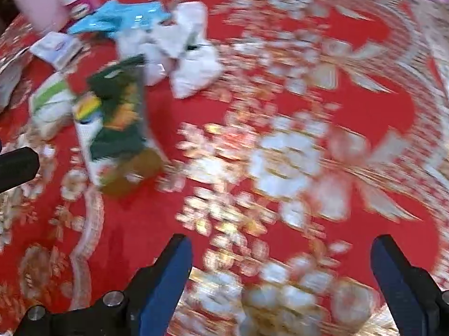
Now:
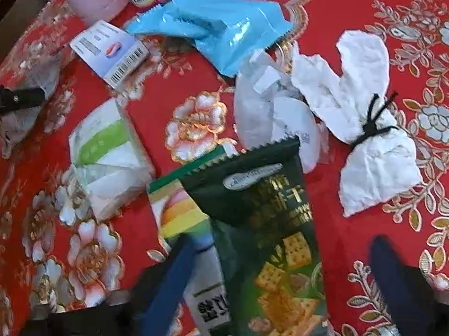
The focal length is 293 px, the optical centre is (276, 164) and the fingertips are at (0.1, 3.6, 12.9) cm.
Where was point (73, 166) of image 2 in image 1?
[31, 116]
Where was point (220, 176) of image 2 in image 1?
[103, 74]
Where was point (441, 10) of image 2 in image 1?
out of view
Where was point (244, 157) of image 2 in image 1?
[115, 65]
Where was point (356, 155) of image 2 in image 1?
[180, 62]
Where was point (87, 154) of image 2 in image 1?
[40, 101]
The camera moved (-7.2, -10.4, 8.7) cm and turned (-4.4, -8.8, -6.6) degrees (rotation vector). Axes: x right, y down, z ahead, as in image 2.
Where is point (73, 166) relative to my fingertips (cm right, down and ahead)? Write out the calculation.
Same point in image 1: (31, 116)
Lens distortion: too large to triangulate
Depth ≈ 17.6 cm
Right of the camera ≈ -14.8 cm
Down from the camera ≈ 0.2 cm
Offset = (right, down, depth) - fingertips = (-14.8, 0.2, 17.6) - (0.1, 3.6, 12.9) = (-14.9, -3.4, 4.7) cm
Between the fingers? no
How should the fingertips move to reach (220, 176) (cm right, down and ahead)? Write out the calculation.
Same point in image 1: (103, 74)
Lens distortion: too large to triangulate
Depth ≈ 11.7 cm
Right of the camera = (x - centre x) * depth / focal length = (220 - 276) * 11.7 / 293 = -2.2 cm
Down from the camera = (y - centre y) * depth / focal length = (176 - 164) * 11.7 / 293 = 0.5 cm
Offset = (right, down, depth) - fingertips = (-2.2, 0.5, 11.7) - (0.1, 3.6, 12.9) = (-2.3, -3.1, -1.2) cm
Between the fingers? no
